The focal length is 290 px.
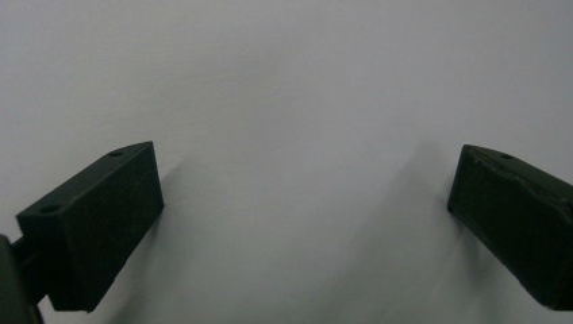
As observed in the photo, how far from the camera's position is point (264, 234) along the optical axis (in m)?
0.095

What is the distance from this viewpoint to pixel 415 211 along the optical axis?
99mm

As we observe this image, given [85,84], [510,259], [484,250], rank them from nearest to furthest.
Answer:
[510,259], [484,250], [85,84]

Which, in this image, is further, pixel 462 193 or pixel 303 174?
pixel 303 174

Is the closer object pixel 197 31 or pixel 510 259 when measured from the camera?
pixel 510 259

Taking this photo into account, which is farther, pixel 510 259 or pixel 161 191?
pixel 161 191

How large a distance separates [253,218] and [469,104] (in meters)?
0.096

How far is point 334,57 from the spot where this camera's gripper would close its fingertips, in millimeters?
49

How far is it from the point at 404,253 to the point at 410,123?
0.049 meters

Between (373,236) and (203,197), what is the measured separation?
0.190ft

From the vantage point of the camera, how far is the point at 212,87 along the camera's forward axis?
0.381ft

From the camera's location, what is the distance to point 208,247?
93 mm

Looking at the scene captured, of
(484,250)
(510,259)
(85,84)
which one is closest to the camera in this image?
(510,259)

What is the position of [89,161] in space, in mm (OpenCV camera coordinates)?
(-69, 0, 102)

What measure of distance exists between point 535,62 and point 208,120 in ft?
0.460

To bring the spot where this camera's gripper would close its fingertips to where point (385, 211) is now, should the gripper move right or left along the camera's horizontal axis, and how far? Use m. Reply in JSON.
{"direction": "right", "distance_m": 0.024}

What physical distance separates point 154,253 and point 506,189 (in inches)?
3.86

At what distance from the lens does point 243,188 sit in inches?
3.96

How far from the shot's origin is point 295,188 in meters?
0.101

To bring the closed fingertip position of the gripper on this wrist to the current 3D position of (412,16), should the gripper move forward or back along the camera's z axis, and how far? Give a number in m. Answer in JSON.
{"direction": "forward", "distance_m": 0.021}

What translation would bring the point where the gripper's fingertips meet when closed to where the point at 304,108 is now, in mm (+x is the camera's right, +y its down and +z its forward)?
(-3, -23, 2)

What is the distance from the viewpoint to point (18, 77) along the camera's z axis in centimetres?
11.5

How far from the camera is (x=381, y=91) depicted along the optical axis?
0.118m

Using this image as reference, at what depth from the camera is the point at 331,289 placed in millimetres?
89

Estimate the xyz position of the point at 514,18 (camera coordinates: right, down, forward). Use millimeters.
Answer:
(105, -67, 135)

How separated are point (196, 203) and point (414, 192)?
0.245 ft

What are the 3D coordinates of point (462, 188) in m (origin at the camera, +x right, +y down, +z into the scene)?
(0.050, 0.007, 0.083)
